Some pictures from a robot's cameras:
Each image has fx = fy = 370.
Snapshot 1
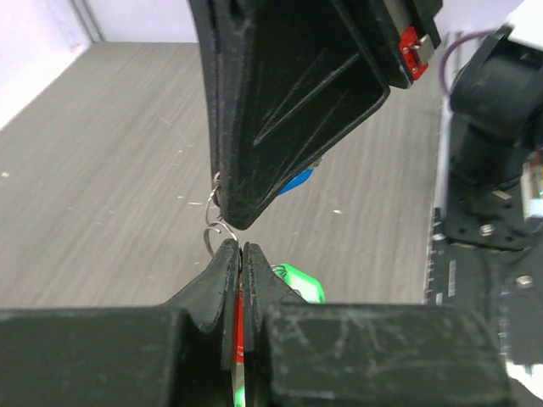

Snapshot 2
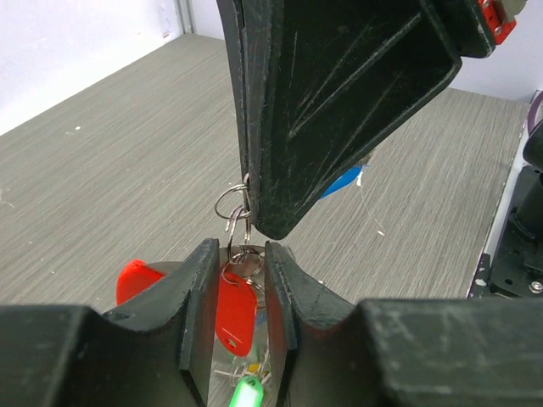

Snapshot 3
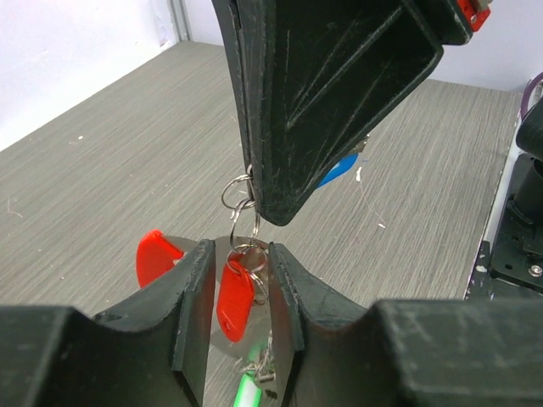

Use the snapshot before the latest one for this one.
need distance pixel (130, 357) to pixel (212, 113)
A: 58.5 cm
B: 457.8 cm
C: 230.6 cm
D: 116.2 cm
A
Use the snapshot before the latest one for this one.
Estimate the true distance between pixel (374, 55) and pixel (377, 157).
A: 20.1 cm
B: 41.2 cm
B
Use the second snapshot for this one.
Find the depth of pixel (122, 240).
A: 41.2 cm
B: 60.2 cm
A
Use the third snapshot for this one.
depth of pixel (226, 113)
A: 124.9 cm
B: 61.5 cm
B
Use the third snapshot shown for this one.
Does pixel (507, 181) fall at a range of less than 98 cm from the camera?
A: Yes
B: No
A
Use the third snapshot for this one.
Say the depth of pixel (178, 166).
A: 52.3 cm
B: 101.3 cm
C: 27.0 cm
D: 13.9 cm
A
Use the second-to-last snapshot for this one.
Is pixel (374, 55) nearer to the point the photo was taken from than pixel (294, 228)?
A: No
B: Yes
B
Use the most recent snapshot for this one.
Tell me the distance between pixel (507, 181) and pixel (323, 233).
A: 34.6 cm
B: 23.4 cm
B
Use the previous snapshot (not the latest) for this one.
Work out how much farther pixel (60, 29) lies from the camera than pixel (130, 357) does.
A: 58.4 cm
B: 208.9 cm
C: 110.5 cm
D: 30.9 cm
A
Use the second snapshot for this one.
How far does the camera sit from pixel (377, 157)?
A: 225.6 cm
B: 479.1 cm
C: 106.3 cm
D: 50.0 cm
D
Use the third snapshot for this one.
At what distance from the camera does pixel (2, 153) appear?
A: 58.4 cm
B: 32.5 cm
A
